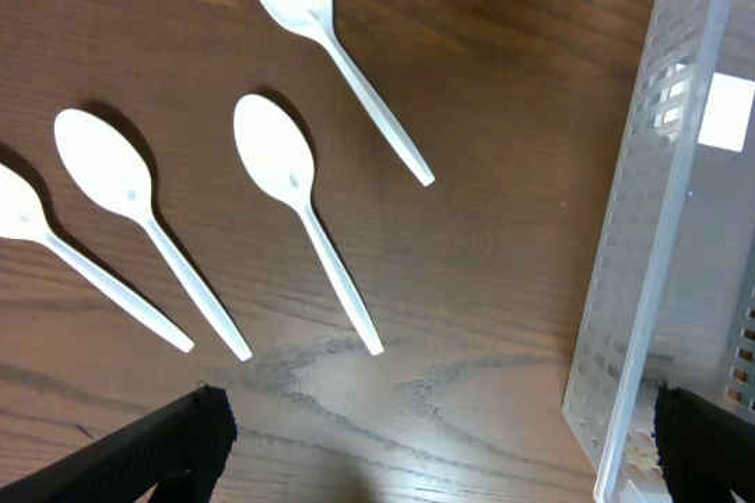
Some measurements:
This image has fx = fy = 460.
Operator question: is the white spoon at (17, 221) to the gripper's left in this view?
yep

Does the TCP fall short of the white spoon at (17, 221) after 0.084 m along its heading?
yep

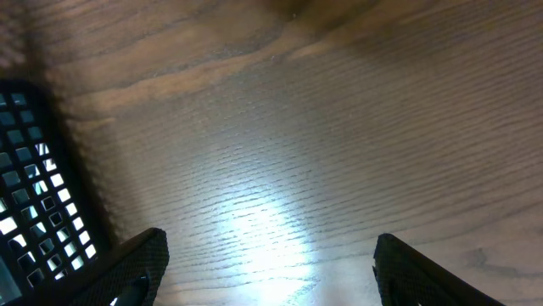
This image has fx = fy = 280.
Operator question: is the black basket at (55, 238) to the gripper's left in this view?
yep

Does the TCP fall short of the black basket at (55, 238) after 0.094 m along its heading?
nope

